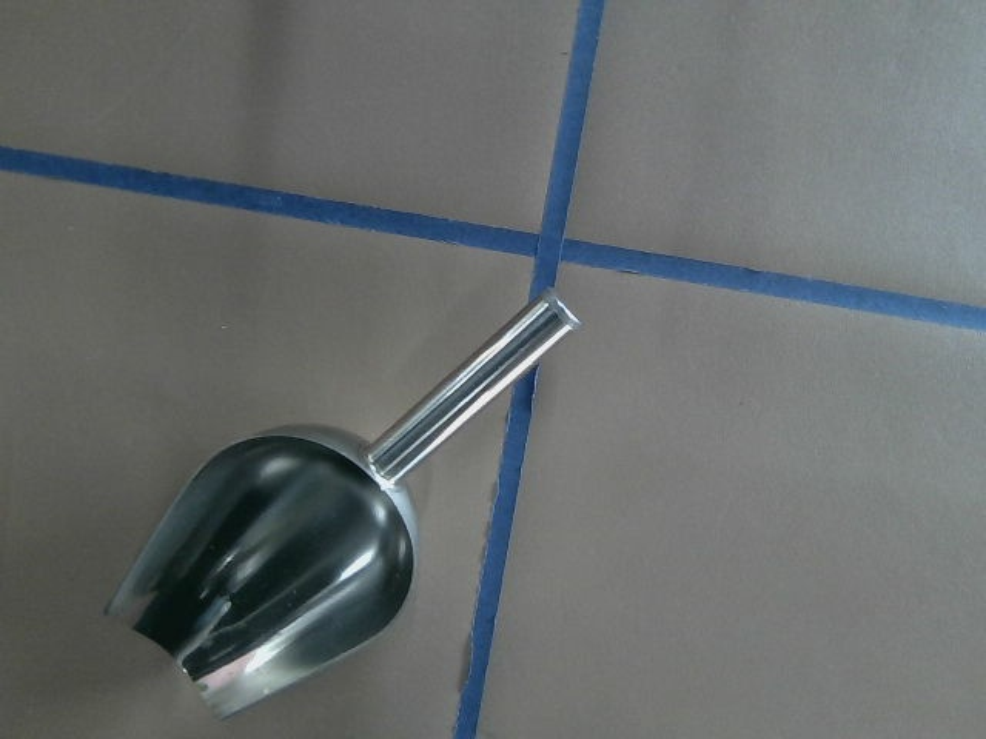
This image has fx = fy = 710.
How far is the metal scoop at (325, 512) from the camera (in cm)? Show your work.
Actual size ≈ 19.6 cm
Edges: (180, 668), (487, 339)
Size in the image = √((487 − 180)² + (668 − 339)²) = 450 px
Depth = focal length × actual size / size in the image = 710 × 19.6 / 450 = 30.9 cm
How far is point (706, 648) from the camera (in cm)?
32.8
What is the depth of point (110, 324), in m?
0.31
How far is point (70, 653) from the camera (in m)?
0.33
